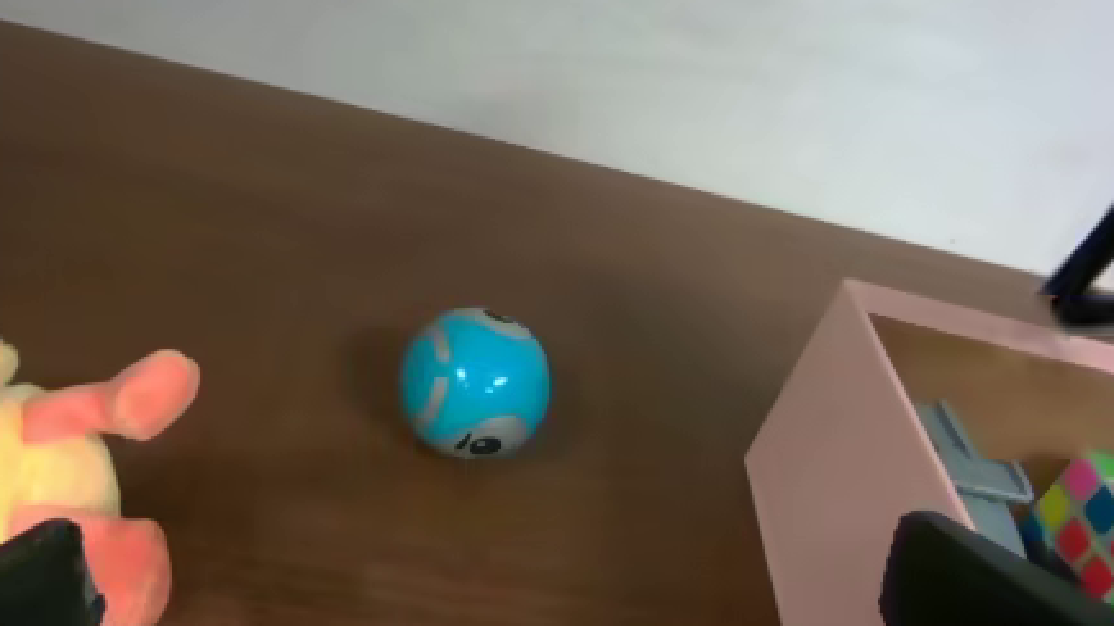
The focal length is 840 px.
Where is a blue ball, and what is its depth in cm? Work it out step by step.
Pixel: (476, 357)
Edge pixels: (474, 309), (474, 457)
Span in the image = 457 - 309 = 148 px
True span ~ 5.7 cm
Distance = focal length * true span / span in the image = 840 * 5.7 / 148 = 32.4 cm
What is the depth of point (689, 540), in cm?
33.5
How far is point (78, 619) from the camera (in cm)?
9.2
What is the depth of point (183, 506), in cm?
29.1
